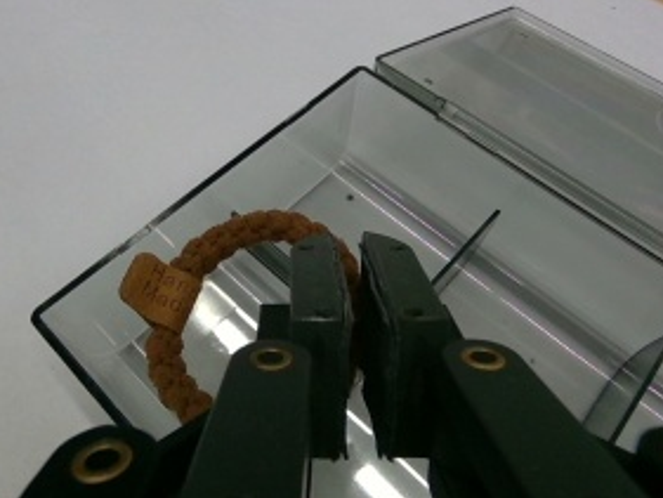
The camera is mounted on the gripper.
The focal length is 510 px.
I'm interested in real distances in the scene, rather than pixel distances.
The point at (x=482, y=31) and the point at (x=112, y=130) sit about 17 centimetres from each other.
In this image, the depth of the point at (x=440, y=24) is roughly 25 centimetres.
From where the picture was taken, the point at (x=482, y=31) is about 24 centimetres away.
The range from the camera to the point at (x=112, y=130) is 20 centimetres.
